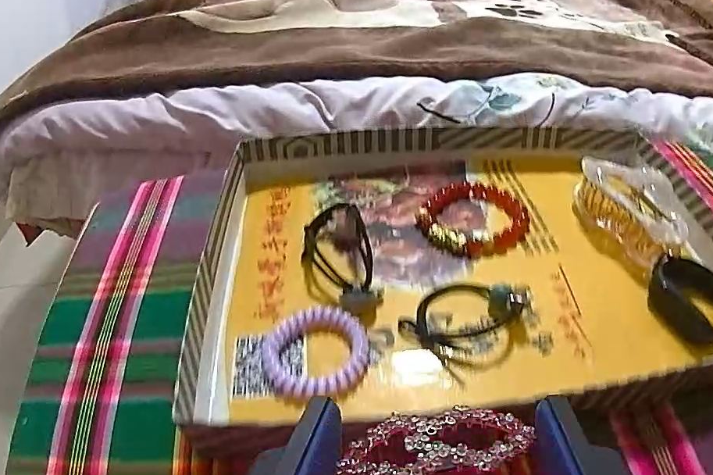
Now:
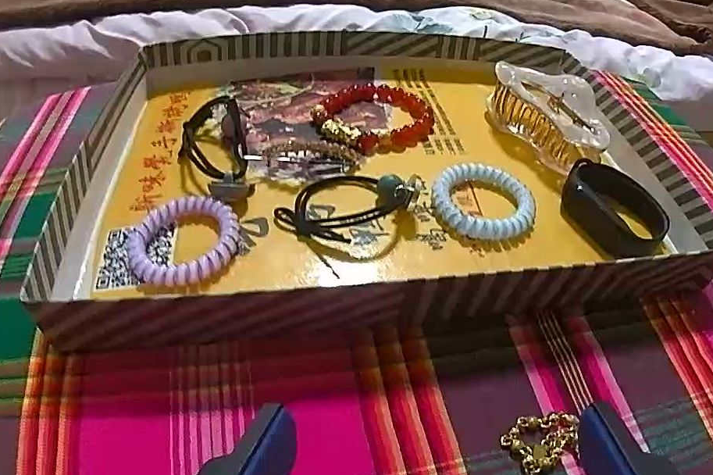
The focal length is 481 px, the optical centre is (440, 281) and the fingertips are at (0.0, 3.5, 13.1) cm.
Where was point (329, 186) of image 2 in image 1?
[444, 294]
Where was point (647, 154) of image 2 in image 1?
out of view
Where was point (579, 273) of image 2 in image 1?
[672, 375]
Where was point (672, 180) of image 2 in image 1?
out of view
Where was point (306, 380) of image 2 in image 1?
out of view
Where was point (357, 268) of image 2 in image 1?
[478, 375]
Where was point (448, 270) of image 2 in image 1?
[557, 373]
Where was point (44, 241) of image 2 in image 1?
[185, 356]
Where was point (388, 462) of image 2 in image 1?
out of view
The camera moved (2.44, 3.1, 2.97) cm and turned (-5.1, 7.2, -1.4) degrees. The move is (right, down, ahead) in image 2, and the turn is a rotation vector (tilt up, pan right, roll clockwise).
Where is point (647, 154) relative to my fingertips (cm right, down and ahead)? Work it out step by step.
In image 1: out of view, so can't triangulate
Estimated depth ≈ 28.0 cm
Right of the camera ≈ 13.3 cm
Down from the camera ≈ -8.1 cm
Offset = (right, down, depth) - fingertips = (13.3, -8.1, 28.0) - (0.0, 3.5, 13.1) = (13.3, -11.6, 14.9) cm
Would the fingertips close on that exact spot? no
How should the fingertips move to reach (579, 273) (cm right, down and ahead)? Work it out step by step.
In image 1: (672, 375)
Lens distortion: too large to triangulate
Estimated depth ≈ 18.8 cm
Right of the camera ≈ 5.6 cm
Down from the camera ≈ -0.3 cm
Offset = (right, down, depth) - fingertips = (5.6, -0.3, 18.8) - (0.0, 3.5, 13.1) = (5.6, -3.8, 5.7) cm
Would the fingertips close on that exact spot? no
